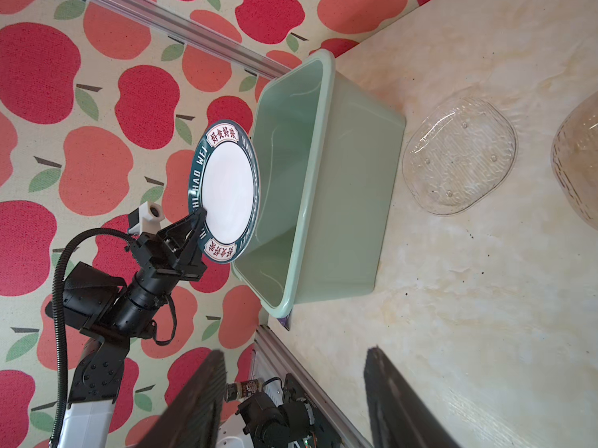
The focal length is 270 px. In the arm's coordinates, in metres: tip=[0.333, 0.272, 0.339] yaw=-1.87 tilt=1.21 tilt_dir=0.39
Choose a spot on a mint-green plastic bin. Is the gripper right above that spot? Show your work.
Mint-green plastic bin: at (328, 134)
Spot straight below the gripper: (583, 327)
Offset right in the image ≈ -0.146 m
Offset up in the image ≈ 0.226 m
Image right, in the arm's axes = (cos(yaw), sin(yaw)) = (cos(-1.87), sin(-1.87)) = (-0.295, -0.956)
Image up, in the arm's axes = (-sin(yaw), cos(yaw)) = (0.956, -0.295)
Move = offset right * image right + offset up * image up = -0.146 * (-0.295, -0.956) + 0.226 * (0.956, -0.295) = (0.259, 0.073) m
New position = tip + move = (0.333, 0.272) + (0.259, 0.073) = (0.592, 0.345) m
Distance to move = sqrt(0.259^2 + 0.073^2) = 0.269 m
Lined up (within 0.02 m)? 0.269 >= 0.02, so no
